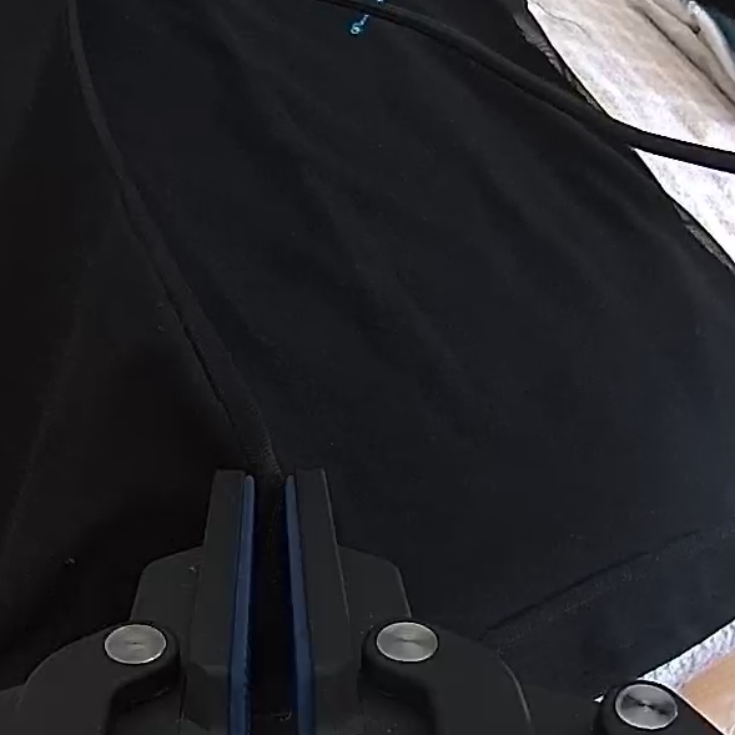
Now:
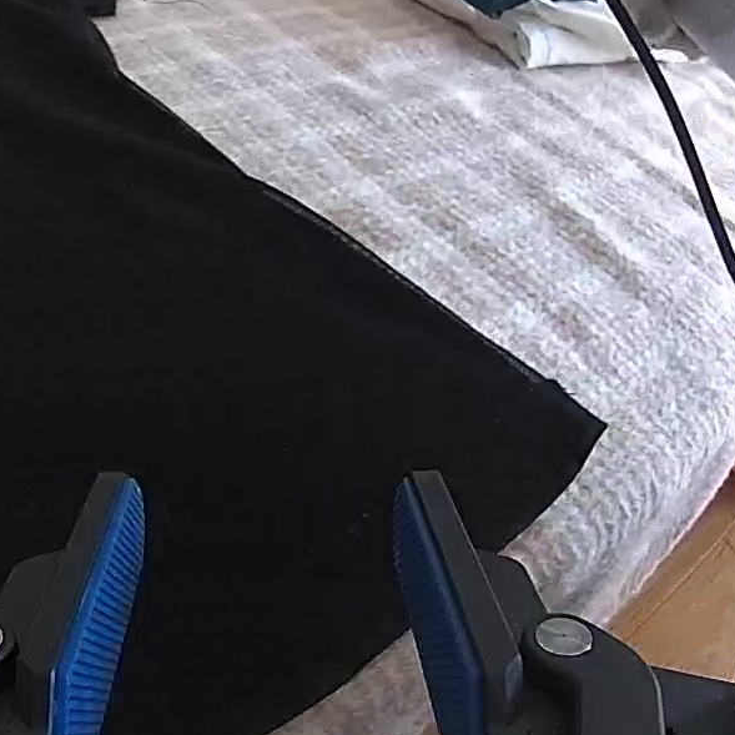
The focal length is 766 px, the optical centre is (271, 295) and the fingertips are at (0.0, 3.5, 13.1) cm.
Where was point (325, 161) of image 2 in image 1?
[704, 213]
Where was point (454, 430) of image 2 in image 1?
out of view
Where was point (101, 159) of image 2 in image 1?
[561, 139]
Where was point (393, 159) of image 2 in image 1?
out of view
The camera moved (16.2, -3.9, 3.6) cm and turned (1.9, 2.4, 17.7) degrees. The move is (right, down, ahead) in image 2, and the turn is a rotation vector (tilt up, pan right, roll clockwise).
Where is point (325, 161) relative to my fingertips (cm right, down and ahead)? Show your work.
In image 1: (704, 213)
Lens distortion: too large to triangulate
Depth ≈ 32.5 cm
Right of the camera = (x − centre x) × depth / focal length = (325 − 271) × 32.5 / 766 = 2.3 cm
Down from the camera = (y − centre y) × depth / focal length = (161 − 295) × 32.5 / 766 = -5.7 cm
From the fingertips = (right, down, depth) − fingertips = (2.3, -5.7, 32.5) − (0.0, 3.5, 13.1) = (2.3, -9.2, 19.4) cm
Between the fingers? no
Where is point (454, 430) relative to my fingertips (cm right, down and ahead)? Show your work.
In image 1: out of view, so can't triangulate
Depth ≈ 22.0 cm
Right of the camera ≈ 5.4 cm
Down from the camera ≈ 4.0 cm
From the fingertips = (right, down, depth) − fingertips = (5.4, 4.0, 22.0) − (0.0, 3.5, 13.1) = (5.4, 0.5, 8.9) cm
Between the fingers? no
